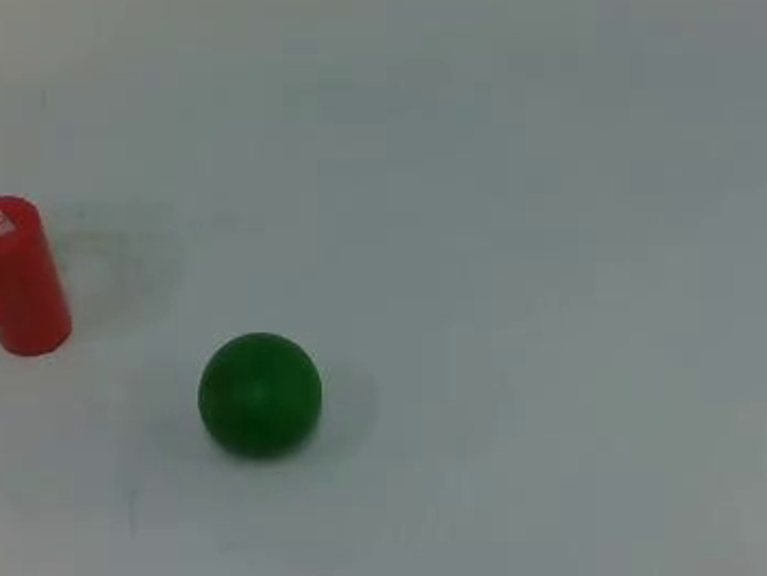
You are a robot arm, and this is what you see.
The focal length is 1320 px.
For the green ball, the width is 4.3 cm.
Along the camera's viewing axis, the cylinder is 47.3 cm out.
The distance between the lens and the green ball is 45.3 cm.
